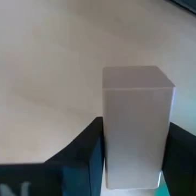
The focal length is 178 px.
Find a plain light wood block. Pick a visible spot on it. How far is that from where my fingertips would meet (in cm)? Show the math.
Where the fingertips would meet: pixel (127, 128), depth: about 10.9 cm
Plain light wood block: pixel (136, 109), depth: about 7.3 cm
Ahead = object depth - fingertip depth = 7.3 - 10.9 = -3.6 cm
Right of the fingertips: about 0.0 cm
Down from the fingertips: about -1.4 cm
Distance = sqrt(ahead^2 + right^2 + down^2) = sqrt((-3.6)^2 + 0.0^2 + (-1.4)^2) = 3.9 cm
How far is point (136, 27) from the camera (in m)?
0.12
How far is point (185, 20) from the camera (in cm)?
11.4
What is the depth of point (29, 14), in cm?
10.6
